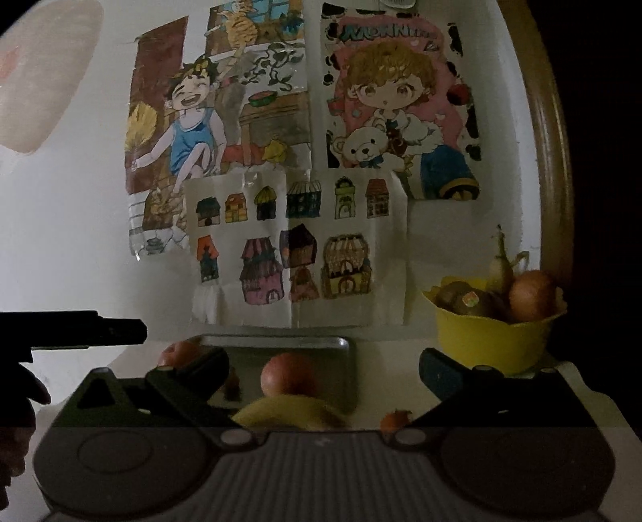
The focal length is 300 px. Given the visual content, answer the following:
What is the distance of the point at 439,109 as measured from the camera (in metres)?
0.420

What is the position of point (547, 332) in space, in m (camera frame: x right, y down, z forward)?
(0.278, 0.069, 0.289)

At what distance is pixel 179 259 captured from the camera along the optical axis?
0.505 metres

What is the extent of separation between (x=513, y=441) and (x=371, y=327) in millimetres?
463

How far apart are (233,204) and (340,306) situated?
247mm

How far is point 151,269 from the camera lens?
20.21 inches

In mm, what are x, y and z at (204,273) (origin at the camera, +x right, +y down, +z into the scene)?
(-215, -6, 506)

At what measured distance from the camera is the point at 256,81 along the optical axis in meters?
0.428

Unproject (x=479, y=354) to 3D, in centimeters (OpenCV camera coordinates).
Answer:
(19.2, 9.6, 32.5)

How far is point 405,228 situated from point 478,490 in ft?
1.514

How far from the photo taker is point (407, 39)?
0.391m

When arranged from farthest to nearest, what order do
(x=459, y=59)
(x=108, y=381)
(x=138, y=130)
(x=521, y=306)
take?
(x=138, y=130) > (x=459, y=59) > (x=521, y=306) > (x=108, y=381)

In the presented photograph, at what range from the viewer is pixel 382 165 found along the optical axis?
45.0 cm

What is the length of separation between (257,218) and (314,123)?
0.183 metres

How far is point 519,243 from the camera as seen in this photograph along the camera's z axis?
18.05 inches

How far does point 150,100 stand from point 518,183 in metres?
0.720

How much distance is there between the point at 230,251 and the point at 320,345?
0.725 feet

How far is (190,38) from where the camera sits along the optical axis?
40.8 cm

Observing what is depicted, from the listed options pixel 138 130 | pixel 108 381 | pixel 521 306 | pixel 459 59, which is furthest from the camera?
pixel 138 130

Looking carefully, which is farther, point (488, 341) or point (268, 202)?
point (268, 202)

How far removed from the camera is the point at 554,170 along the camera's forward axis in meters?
0.322

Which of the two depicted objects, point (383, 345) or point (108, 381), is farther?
point (383, 345)

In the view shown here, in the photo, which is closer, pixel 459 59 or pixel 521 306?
pixel 521 306
